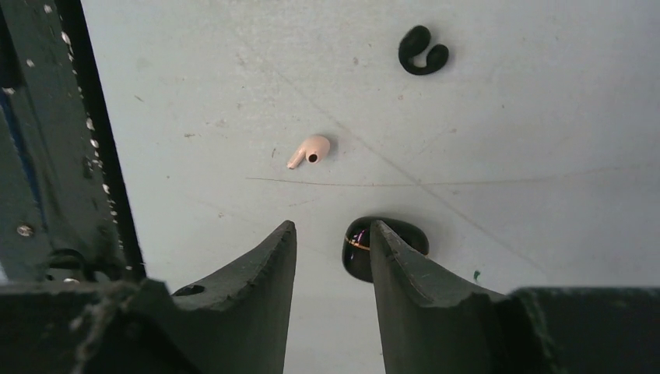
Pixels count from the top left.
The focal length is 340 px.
Question: The cream earbud at pixel (312, 149), left of the hand or right of it? Answer in JSON.
Answer: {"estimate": "left"}

Question: In which lateral direction, left or right, does the black clip-shaped earbud at pixel (416, 40) sit relative to the gripper? Answer in JSON.
Answer: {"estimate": "right"}

Question: How far to go forward till I'm level with the cream earbud at pixel (312, 149)? (in centimetres) Answer in JSON.
Answer: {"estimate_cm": 6.7}

Question: How far forward, along the gripper's axis, is the black clip-shaped earbud at pixel (416, 40) from the tips of the jaws? (in centimetres) Answer in JSON.
Answer: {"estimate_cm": 8.9}

